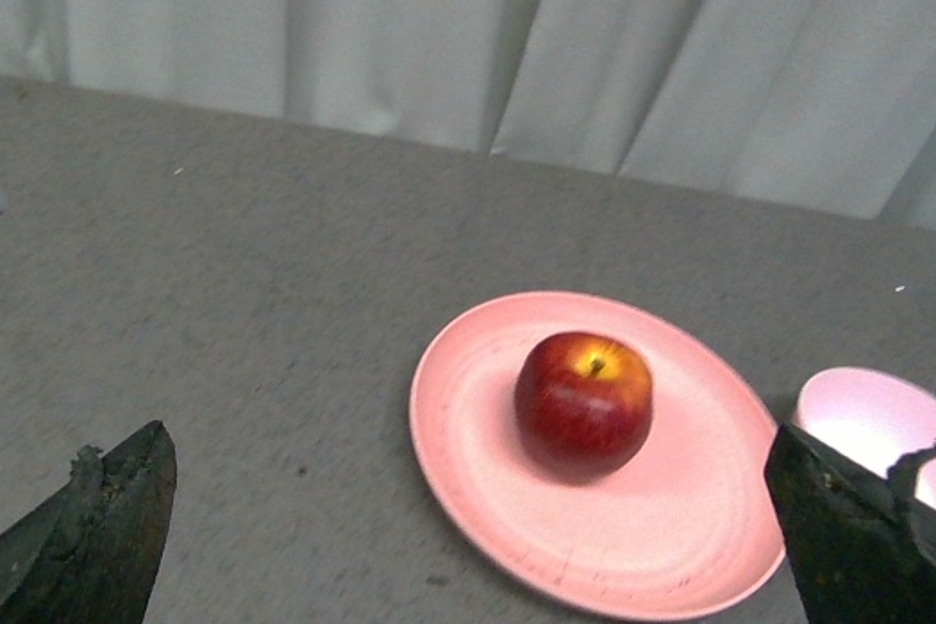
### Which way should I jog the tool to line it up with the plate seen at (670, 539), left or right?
right

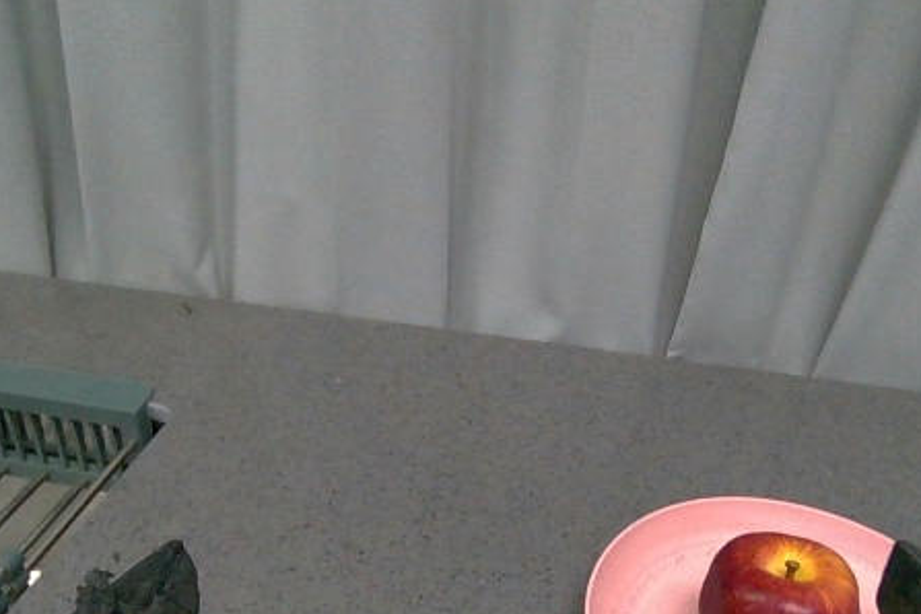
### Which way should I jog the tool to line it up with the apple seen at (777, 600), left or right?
right

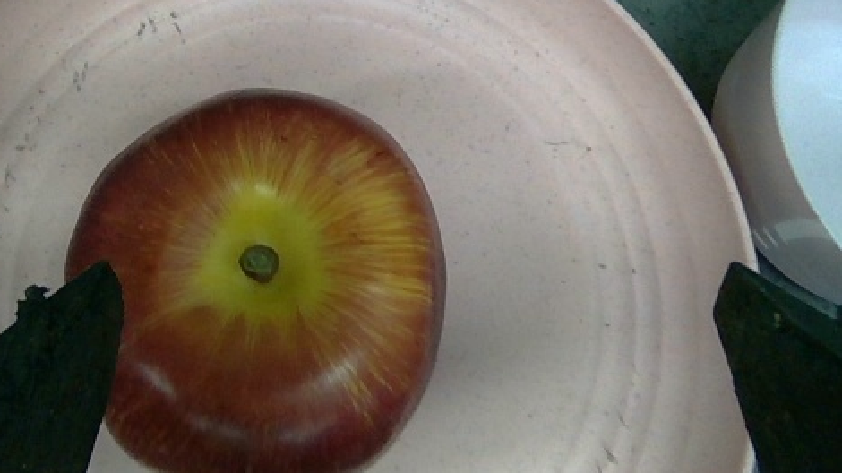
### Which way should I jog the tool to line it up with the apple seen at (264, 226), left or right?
left

